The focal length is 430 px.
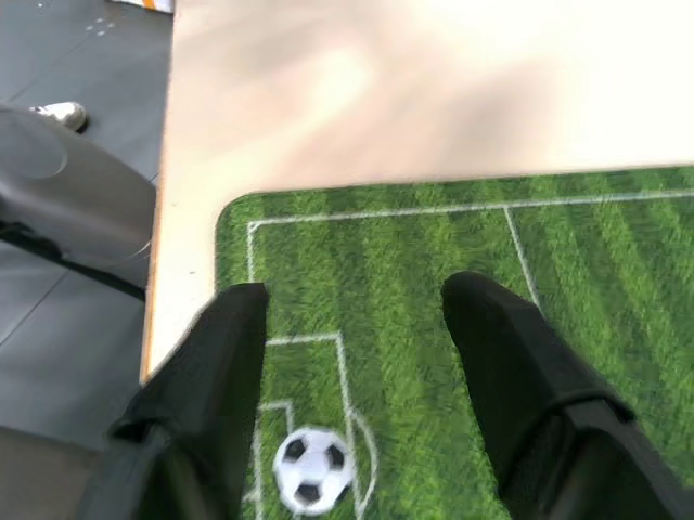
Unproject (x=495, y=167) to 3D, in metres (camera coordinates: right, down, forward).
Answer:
(0.072, -0.043, 0.198)

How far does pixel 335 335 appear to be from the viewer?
0.533ft

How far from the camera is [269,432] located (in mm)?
148

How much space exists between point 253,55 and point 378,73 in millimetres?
68

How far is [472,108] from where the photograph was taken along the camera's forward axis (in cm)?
21.5

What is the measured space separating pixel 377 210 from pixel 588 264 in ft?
0.296

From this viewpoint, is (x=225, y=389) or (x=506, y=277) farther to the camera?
(x=506, y=277)

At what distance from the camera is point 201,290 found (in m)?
0.168

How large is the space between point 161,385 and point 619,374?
0.535ft

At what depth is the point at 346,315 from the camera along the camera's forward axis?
6.51 inches

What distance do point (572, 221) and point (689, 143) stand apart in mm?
85

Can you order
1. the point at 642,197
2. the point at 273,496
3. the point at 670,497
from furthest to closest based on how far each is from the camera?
the point at 642,197 → the point at 273,496 → the point at 670,497

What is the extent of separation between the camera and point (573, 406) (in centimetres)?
5.8

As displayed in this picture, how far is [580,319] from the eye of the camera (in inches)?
6.54

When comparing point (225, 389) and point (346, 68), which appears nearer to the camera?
point (225, 389)

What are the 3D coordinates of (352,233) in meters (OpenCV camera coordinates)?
(0.005, -0.011, 0.180)

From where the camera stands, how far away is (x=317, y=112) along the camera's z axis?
0.696 ft
